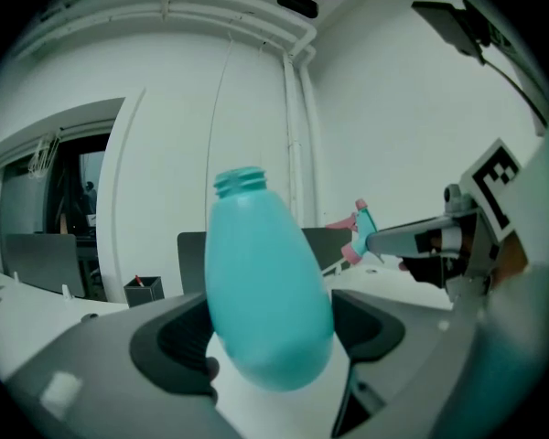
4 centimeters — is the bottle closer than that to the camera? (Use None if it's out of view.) No
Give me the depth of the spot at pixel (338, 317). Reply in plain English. Maybe 6.6 centimeters.
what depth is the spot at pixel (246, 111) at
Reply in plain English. 75.0 centimeters, roughly.
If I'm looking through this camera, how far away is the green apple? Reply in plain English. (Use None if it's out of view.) None
